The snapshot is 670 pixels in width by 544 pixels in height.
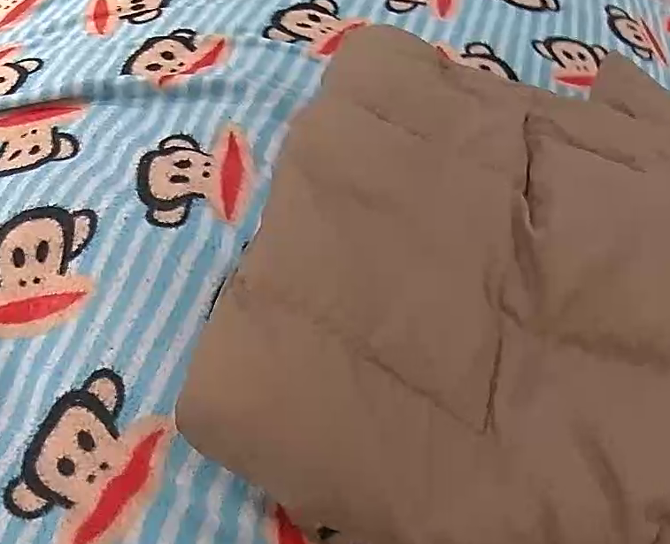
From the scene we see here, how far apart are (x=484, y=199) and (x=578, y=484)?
0.12 metres

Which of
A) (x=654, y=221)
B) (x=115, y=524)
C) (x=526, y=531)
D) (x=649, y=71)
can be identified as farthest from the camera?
(x=649, y=71)

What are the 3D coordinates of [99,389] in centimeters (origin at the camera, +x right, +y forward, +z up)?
(-11.2, 23.8, -5.1)

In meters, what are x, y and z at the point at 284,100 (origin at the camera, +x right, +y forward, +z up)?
(-0.033, 0.350, 0.115)

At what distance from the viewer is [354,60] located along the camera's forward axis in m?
0.27

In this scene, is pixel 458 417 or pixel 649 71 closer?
pixel 458 417

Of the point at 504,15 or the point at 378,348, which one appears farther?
the point at 504,15

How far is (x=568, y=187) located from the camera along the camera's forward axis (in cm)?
24.3

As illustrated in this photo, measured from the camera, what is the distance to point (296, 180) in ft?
0.73

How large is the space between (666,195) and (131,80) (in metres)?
0.34

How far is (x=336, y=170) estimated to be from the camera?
224 mm

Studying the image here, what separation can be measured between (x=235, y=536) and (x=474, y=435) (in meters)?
0.11

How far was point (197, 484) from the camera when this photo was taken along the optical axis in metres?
0.22

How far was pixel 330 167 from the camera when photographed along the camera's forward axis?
0.22m

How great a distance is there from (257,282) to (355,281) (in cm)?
3.5

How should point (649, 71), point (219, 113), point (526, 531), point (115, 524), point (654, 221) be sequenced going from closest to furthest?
point (526, 531) → point (115, 524) → point (654, 221) → point (219, 113) → point (649, 71)

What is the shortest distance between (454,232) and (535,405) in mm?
76

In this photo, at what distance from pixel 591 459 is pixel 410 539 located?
0.08m

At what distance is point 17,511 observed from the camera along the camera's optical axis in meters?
0.20

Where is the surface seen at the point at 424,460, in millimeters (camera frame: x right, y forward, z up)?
(31, 178, -64)

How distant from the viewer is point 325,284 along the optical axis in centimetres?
19.9

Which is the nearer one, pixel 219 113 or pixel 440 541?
pixel 440 541

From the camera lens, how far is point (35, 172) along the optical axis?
306mm
